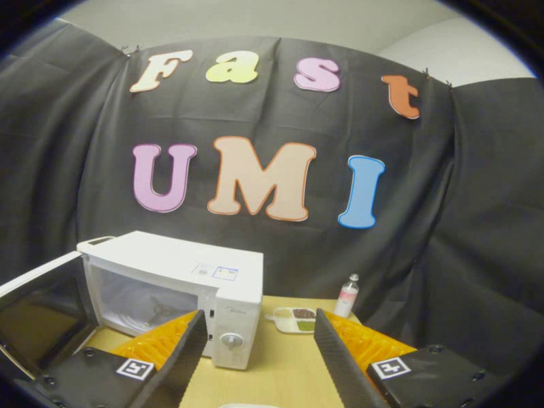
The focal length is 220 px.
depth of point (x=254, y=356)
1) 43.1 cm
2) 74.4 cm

1

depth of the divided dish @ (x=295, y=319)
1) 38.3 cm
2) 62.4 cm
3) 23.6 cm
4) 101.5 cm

2

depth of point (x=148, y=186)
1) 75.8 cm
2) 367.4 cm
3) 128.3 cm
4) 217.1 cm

1

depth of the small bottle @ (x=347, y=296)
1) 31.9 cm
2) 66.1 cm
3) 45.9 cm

2

